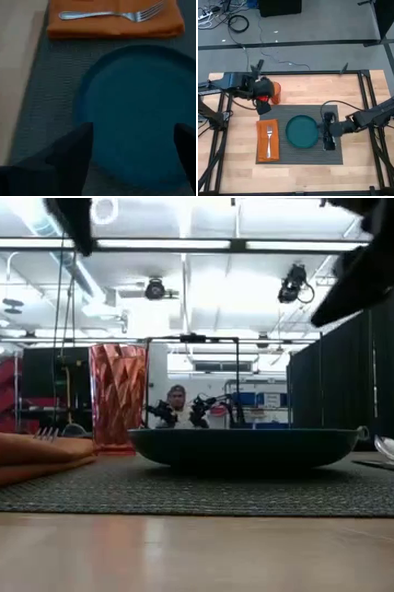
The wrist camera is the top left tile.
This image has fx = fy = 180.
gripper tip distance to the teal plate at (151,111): 0.144 metres
